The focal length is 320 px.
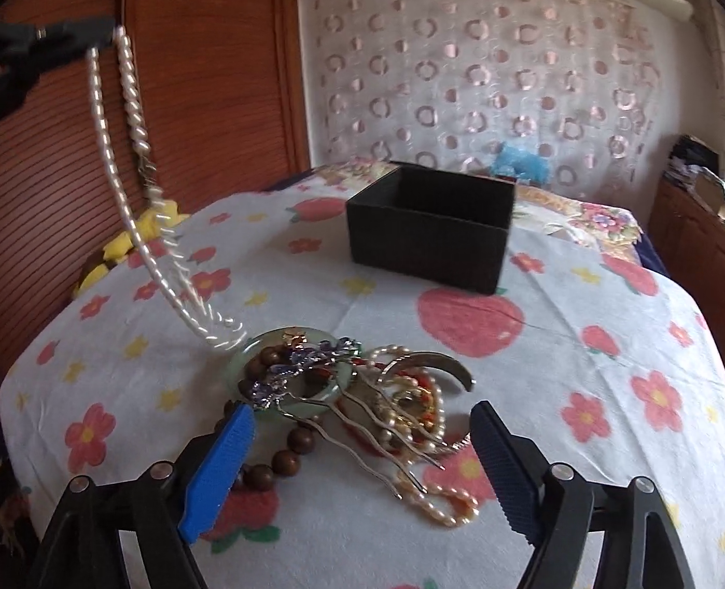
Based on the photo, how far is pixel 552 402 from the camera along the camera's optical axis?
0.155 meters

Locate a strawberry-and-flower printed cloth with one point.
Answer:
[467,569]

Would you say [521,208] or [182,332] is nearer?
[182,332]

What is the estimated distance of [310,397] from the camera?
153mm

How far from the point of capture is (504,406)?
0.516ft

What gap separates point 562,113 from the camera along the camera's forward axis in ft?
4.682

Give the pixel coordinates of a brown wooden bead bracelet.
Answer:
[280, 458]

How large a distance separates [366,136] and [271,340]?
2191 millimetres

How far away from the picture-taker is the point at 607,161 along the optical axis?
4.627ft

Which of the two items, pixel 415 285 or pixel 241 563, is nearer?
pixel 241 563

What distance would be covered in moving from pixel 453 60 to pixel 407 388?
2.096m

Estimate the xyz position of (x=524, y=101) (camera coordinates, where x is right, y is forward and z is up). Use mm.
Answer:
(973, 1508, 1205)

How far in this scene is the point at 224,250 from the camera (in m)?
0.324

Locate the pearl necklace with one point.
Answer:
(120,180)

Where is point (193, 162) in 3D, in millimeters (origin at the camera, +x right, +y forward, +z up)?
(-538, 864, 438)

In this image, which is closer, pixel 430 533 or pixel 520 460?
pixel 520 460

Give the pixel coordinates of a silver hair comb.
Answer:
(301, 369)

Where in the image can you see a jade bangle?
(288, 336)

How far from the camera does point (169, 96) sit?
2.266 ft

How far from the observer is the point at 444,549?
0.100 m

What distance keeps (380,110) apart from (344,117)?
27.1 centimetres

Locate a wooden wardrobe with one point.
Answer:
[52,206]

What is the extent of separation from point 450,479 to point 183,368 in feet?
0.592
